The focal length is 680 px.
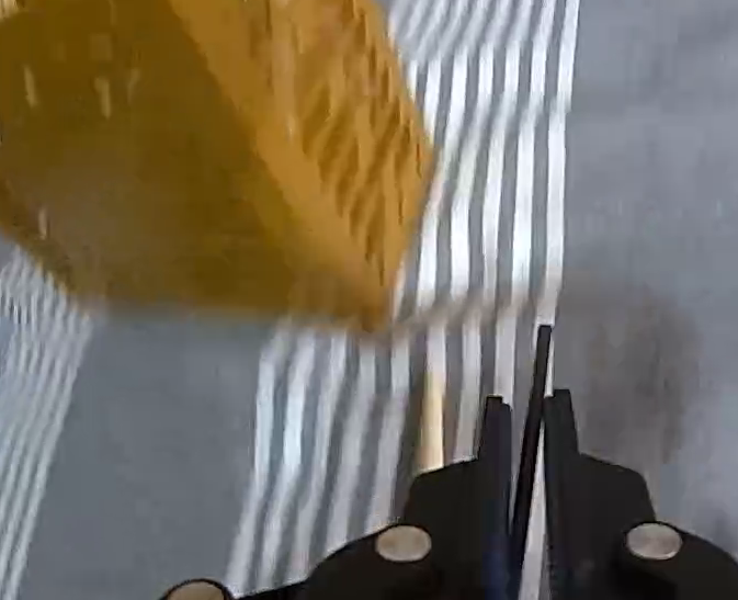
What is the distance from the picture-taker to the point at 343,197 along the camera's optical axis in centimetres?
17.2

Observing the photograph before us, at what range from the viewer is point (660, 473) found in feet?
0.448

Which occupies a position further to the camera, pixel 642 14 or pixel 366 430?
pixel 642 14

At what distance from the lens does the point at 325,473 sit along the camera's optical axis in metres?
0.173

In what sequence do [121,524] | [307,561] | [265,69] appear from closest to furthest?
[265,69]
[307,561]
[121,524]

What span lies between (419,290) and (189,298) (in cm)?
7.6

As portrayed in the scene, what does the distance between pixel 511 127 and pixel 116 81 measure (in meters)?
0.132

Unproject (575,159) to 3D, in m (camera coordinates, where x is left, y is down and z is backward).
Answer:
(-0.062, -0.043, -0.195)

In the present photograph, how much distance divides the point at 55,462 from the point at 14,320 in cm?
8.2

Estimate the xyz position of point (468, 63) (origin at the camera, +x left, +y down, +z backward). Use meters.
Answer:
(-0.036, -0.089, -0.241)

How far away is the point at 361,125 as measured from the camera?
17.7 centimetres

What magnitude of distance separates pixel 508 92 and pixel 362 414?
122 millimetres

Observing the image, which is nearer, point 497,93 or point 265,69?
point 265,69

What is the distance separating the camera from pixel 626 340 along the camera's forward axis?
6.18 inches

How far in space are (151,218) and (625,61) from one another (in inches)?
6.39

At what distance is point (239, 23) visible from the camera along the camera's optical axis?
0.127 meters

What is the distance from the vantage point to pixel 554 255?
18.0 centimetres

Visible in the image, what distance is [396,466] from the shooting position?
0.166 m

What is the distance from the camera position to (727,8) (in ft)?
0.675

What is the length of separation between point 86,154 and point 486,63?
5.88 inches

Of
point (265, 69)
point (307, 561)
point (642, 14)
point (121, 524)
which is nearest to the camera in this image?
point (265, 69)

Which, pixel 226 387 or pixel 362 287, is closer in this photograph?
pixel 362 287

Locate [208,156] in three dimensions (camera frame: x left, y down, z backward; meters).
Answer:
(0.036, -0.031, -0.146)
